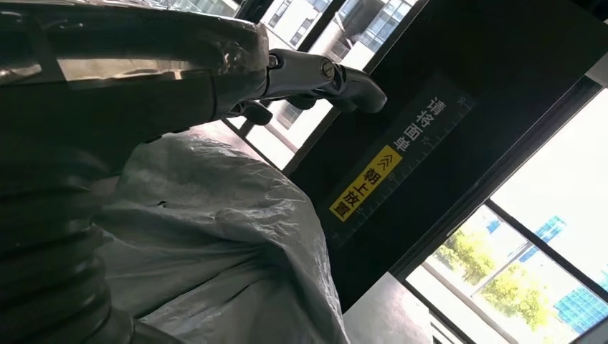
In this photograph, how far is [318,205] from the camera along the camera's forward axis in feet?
1.119
